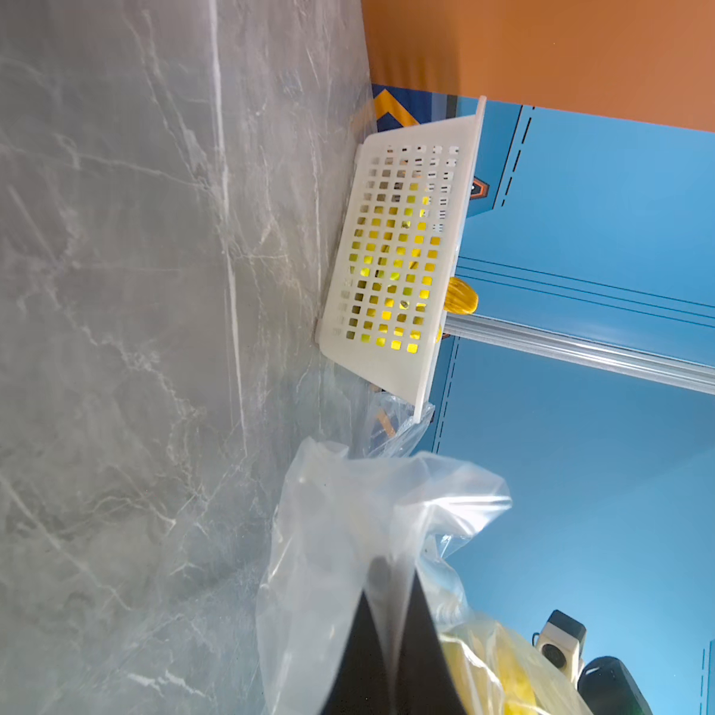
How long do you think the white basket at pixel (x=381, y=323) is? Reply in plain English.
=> Estimated 8.3 inches.
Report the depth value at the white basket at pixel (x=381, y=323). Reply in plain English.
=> The camera is 13.0 inches from the white basket at pixel (x=381, y=323).
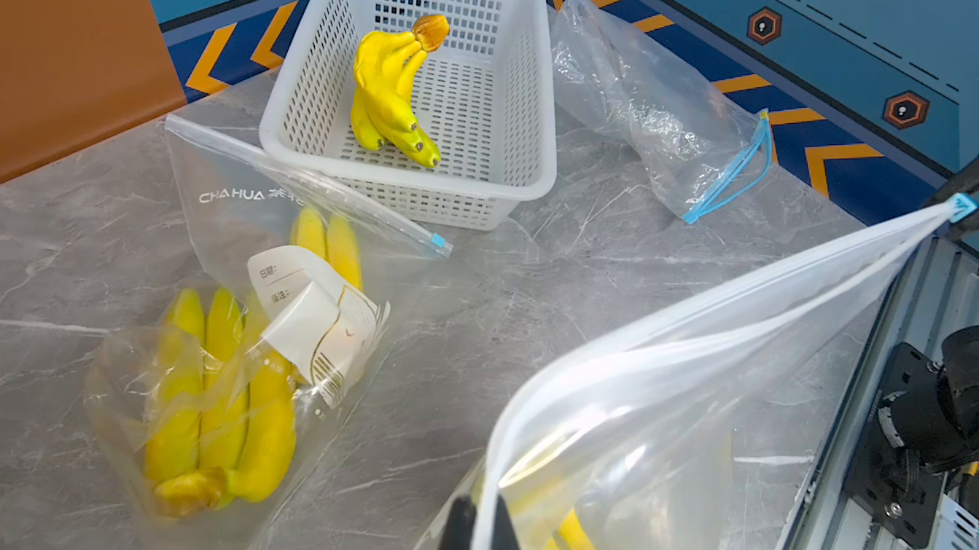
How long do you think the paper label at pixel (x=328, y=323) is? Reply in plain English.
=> Estimated 3.6 inches.
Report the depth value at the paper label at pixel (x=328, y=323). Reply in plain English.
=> The camera is 12.4 inches from the paper label at pixel (x=328, y=323).
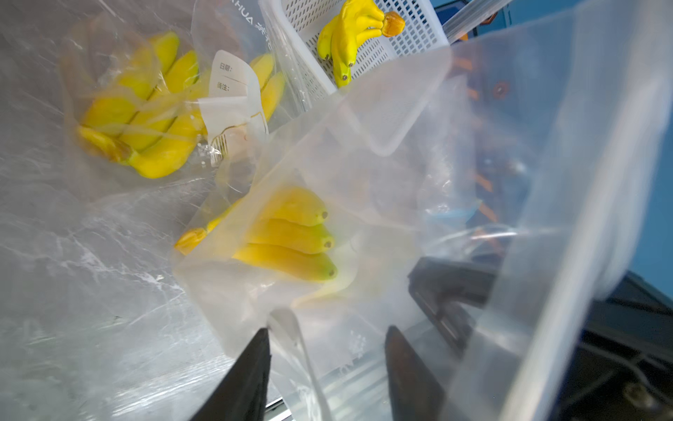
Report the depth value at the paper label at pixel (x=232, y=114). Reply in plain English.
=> The camera is 8.9 inches from the paper label at pixel (x=232, y=114).
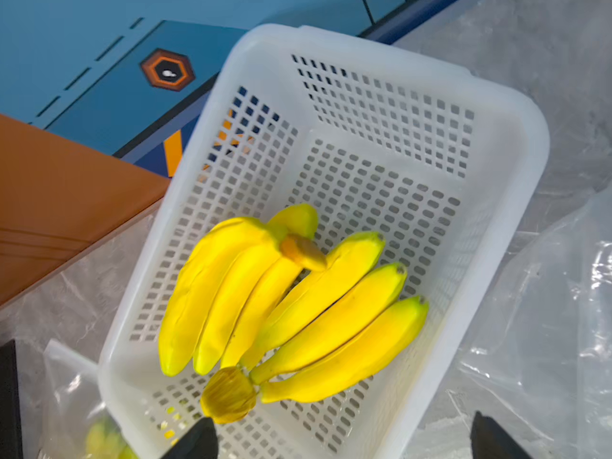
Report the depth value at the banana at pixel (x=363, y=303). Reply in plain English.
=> The camera is 9.9 inches from the banana at pixel (x=363, y=303).
